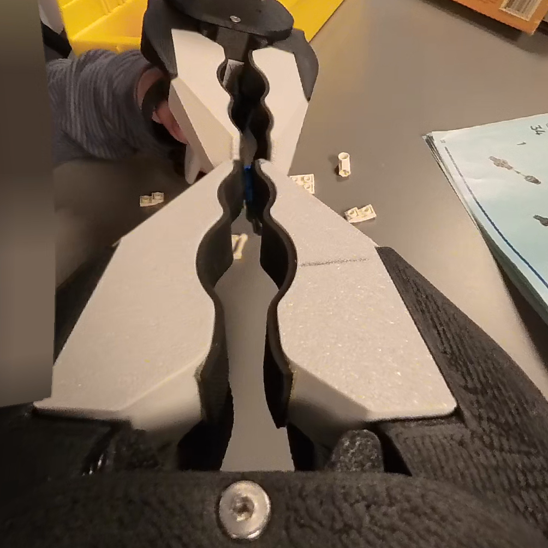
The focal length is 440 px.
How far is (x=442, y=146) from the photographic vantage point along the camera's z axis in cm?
28.6

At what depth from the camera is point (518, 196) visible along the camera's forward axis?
25.4 cm

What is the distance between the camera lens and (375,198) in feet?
0.886

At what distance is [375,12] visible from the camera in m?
0.423

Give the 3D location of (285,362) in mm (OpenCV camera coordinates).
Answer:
(2, 13, 75)

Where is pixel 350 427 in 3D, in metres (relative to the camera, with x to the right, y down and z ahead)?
(0.011, 0.022, 0.070)

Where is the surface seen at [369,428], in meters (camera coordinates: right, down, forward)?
(0.013, 0.021, 0.068)

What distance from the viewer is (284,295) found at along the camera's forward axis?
0.086 meters

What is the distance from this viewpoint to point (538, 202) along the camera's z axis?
9.81 inches

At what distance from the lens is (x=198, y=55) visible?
18.8 centimetres

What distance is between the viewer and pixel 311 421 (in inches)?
3.01

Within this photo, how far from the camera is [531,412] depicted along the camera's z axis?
70 mm

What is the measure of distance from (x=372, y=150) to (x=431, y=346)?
242mm
